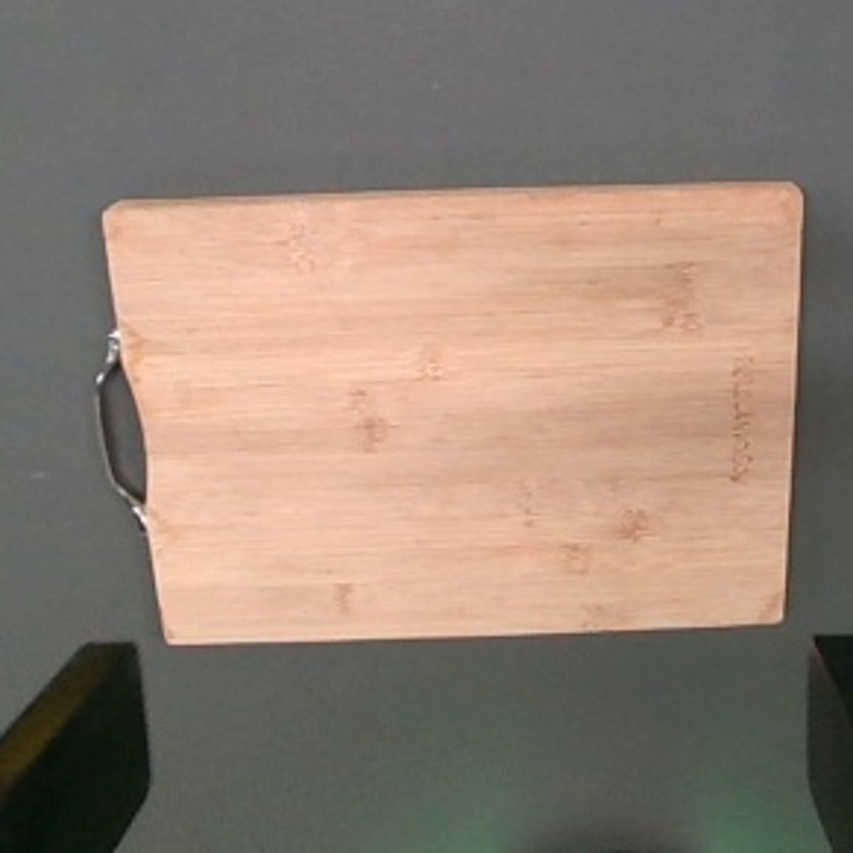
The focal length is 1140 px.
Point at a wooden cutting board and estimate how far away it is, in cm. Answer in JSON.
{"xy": [441, 414], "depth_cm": 56.7}
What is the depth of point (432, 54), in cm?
52.7
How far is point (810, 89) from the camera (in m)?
0.537
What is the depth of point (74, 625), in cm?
60.7
